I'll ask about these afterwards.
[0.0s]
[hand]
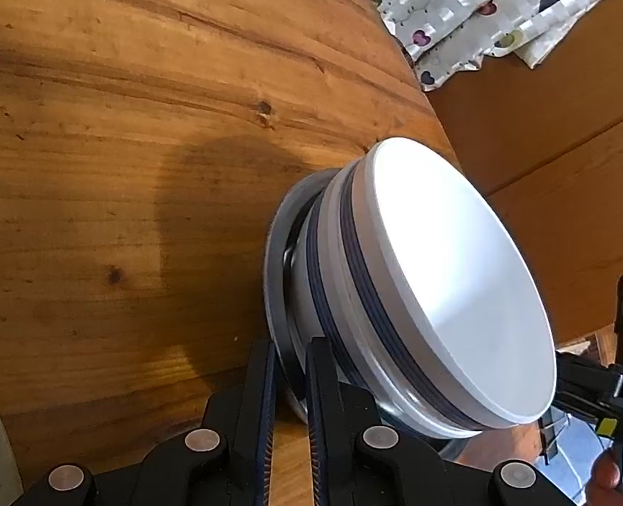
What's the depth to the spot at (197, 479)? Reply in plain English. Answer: The range from the camera to the spot at (197, 479) is 7.2 centimetres.
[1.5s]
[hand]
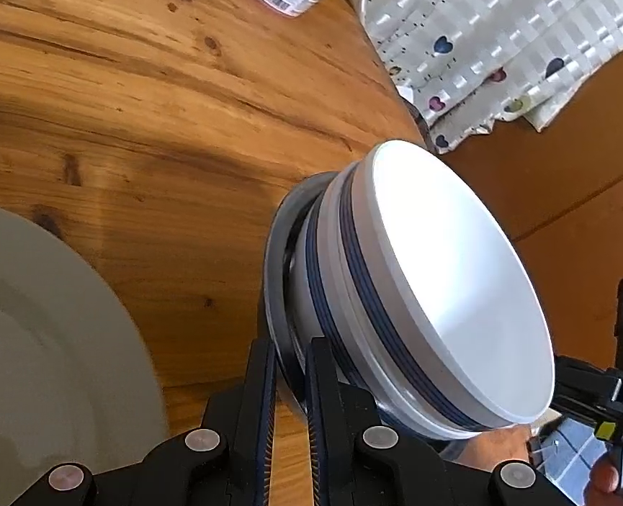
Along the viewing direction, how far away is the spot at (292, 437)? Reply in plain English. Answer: The camera sees the spot at (292, 437) at a depth of 21.6 centimetres.
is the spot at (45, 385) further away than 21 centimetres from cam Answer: No.
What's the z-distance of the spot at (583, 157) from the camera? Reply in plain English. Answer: Along the camera's viewing axis, the spot at (583, 157) is 92.1 centimetres out.
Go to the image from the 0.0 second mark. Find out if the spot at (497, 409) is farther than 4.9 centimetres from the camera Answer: Yes.
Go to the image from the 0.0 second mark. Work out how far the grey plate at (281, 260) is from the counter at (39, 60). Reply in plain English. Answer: The grey plate at (281, 260) and the counter at (39, 60) are 13.3 centimetres apart.
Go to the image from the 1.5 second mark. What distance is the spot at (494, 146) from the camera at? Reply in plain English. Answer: Relative to the camera, the spot at (494, 146) sits at a depth of 108.4 centimetres.
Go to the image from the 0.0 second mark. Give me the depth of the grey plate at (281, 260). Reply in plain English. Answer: The estimated depth of the grey plate at (281, 260) from the camera is 14.4 centimetres.
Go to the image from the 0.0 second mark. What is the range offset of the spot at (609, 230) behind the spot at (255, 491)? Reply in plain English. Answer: The spot at (609, 230) is more remote from the camera than the spot at (255, 491) by 74.9 centimetres.
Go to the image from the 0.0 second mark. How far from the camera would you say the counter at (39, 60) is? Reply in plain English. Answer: The scene depth at the counter at (39, 60) is 14.7 centimetres.
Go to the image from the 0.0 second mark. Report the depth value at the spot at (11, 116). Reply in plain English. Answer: The scene depth at the spot at (11, 116) is 13.2 centimetres.
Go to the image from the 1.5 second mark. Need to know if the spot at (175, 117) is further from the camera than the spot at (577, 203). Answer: No.
